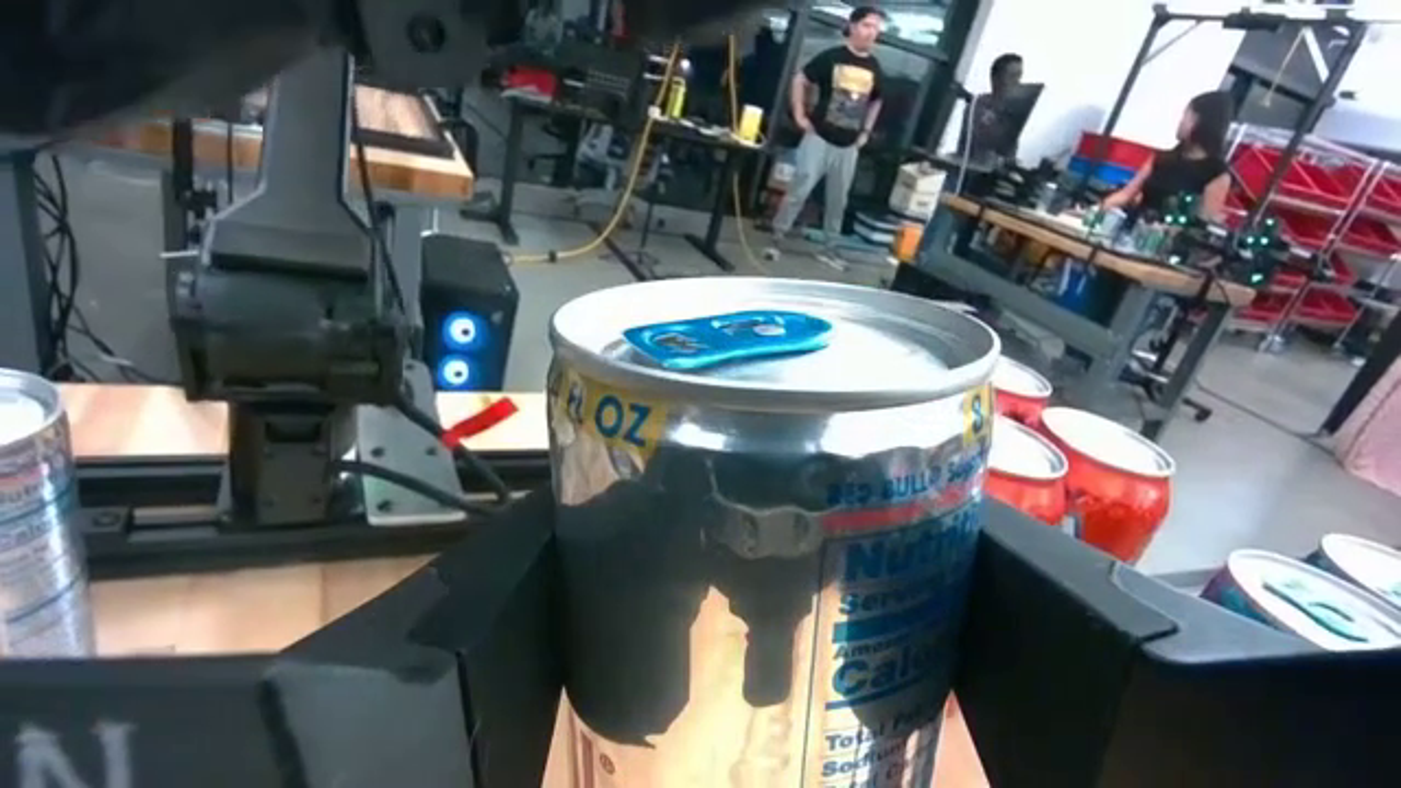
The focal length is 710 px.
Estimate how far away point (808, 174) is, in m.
4.390
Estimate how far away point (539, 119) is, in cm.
399.0
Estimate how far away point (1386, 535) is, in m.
3.034
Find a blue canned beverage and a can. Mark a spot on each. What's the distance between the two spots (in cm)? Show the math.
Blue canned beverage: pixel (1281, 592), depth ≈ 19.1 cm
Can: pixel (771, 478), depth ≈ 6.5 cm
Difference across the image ≈ 16.0 cm
Depth difference = 19.1 - 6.5 = 12.6 cm
Distance = √(difference across the image² + depth difference²) = √(16.0² + 12.6²) = 20.4 cm
